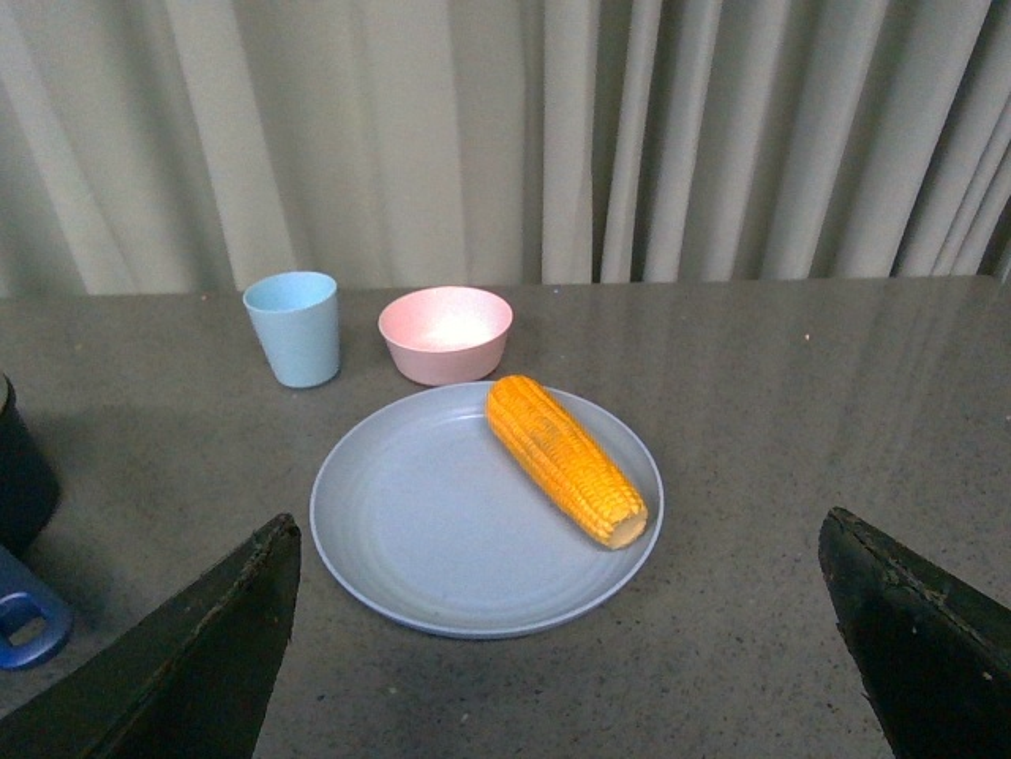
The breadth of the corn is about 0.048 metres.
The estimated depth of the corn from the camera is 0.405 metres.
